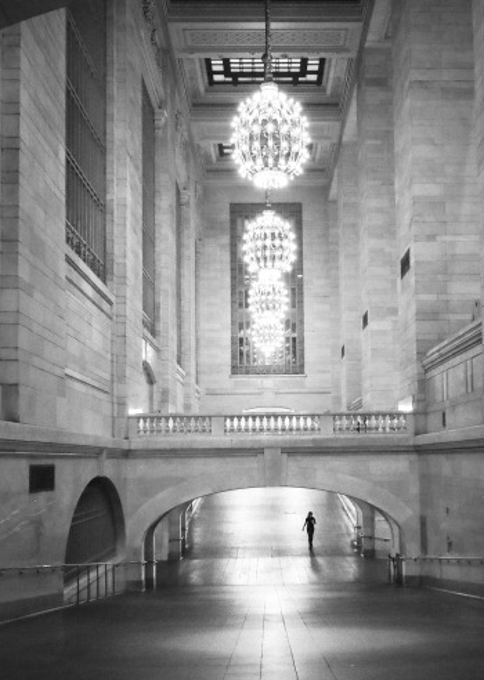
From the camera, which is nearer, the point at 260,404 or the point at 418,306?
the point at 418,306

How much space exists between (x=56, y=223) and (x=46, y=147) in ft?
4.15

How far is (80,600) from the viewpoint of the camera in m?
16.4

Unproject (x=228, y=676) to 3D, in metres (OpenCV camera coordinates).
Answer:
(-0.10, 2.68, 7.37)

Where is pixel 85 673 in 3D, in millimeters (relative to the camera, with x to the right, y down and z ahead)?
(-1272, 2710, 7552)

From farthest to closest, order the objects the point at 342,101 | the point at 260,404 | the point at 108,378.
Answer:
the point at 260,404 > the point at 342,101 > the point at 108,378

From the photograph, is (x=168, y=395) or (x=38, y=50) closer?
(x=38, y=50)

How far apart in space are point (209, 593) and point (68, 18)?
1117 cm

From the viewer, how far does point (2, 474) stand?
39.9 ft

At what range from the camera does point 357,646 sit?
353 inches

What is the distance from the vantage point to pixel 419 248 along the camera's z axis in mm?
20868

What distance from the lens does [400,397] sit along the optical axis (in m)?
23.0

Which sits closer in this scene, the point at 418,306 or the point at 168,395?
the point at 418,306

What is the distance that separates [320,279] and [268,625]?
35.6 m

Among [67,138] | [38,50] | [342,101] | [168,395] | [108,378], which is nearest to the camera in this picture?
[38,50]

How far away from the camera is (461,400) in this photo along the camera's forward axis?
17254 mm

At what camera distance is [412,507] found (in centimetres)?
2052

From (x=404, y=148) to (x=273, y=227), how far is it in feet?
13.6

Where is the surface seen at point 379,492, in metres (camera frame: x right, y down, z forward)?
(3.10, 3.44, 20.76)

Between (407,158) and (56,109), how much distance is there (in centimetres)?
930

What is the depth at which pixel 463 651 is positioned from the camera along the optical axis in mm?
8339

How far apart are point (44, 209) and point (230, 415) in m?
7.98

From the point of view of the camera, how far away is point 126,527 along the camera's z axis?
2070cm
